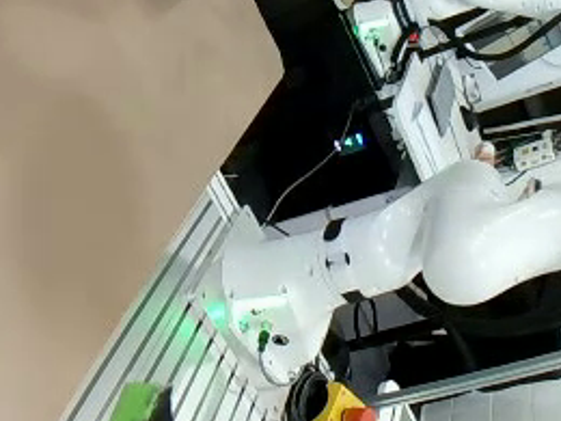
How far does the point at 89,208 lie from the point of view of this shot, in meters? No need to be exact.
From the viewpoint of this photo, the point at 89,208 is 0.65 meters away.
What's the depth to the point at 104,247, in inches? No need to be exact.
The depth of the point at 104,247 is 26 inches.
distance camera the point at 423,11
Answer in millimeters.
Seen from the camera, the point at 423,11 lies at a depth of 2007 millimeters.
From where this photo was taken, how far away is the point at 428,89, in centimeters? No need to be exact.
From the lens, the point at 428,89 is about 240 centimeters away.
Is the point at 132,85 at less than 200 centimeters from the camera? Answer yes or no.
Yes
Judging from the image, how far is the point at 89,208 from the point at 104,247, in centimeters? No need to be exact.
In the real scene, the point at 89,208 and the point at 104,247 are separated by 3 centimeters, point to point.
